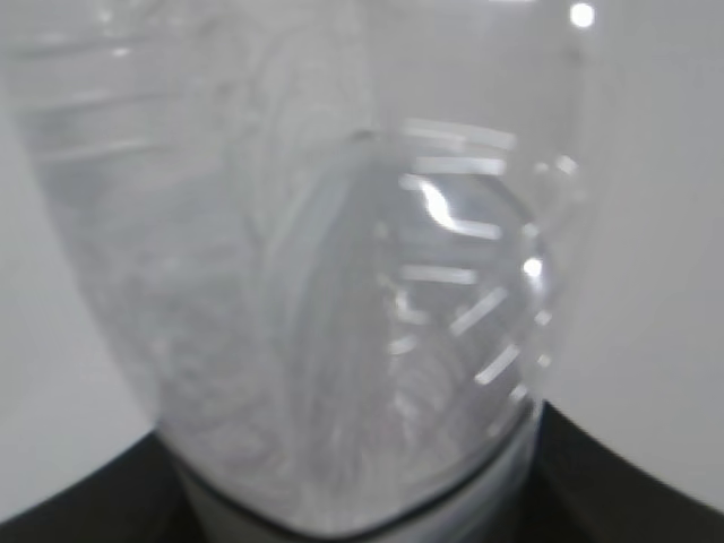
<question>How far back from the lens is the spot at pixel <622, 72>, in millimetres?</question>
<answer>364 millimetres</answer>
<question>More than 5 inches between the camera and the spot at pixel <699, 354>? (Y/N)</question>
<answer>Y</answer>
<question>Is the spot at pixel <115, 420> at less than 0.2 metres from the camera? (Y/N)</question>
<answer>N</answer>
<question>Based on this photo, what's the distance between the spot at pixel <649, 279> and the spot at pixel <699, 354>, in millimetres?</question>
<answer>44 millimetres</answer>
